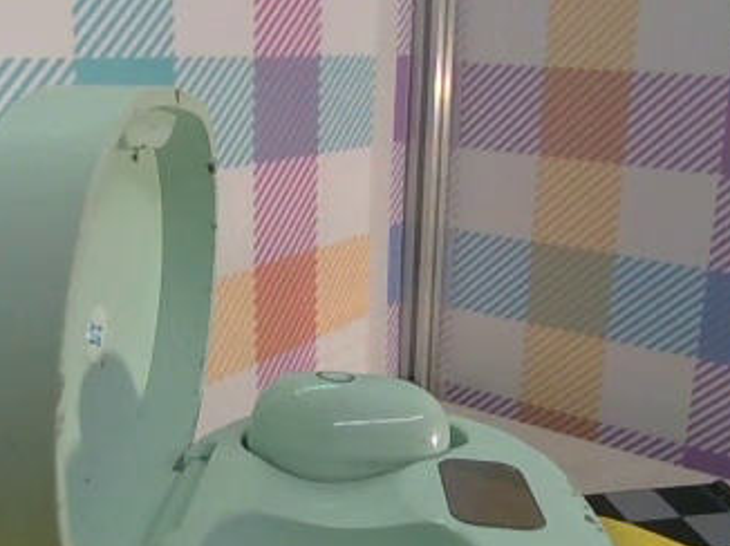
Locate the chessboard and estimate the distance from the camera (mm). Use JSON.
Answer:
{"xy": [719, 506], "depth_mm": 630}

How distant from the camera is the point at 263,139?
73.6 cm

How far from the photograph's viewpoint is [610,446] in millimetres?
813

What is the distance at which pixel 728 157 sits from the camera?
0.780 meters

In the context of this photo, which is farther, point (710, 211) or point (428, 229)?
point (428, 229)

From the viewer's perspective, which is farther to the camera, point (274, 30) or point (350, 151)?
point (350, 151)

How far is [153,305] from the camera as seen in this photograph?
95 mm

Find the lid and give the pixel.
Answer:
[75, 361]

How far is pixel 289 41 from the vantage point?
0.743 m

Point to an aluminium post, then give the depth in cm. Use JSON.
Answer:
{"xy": [440, 45], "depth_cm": 89.0}

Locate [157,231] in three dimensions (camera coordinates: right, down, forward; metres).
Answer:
(-0.022, -0.004, 0.093)

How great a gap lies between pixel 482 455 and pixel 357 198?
78.9cm

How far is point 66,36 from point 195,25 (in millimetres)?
117

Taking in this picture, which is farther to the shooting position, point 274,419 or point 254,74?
point 254,74

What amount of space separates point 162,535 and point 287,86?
0.709 metres

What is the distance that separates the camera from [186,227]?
0.096m

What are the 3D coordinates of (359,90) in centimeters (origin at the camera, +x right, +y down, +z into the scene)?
(-0.5, -17.6, 84.2)

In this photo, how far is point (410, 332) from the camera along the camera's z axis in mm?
978

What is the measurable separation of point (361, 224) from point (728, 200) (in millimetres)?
347

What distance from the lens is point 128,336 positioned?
8.8cm
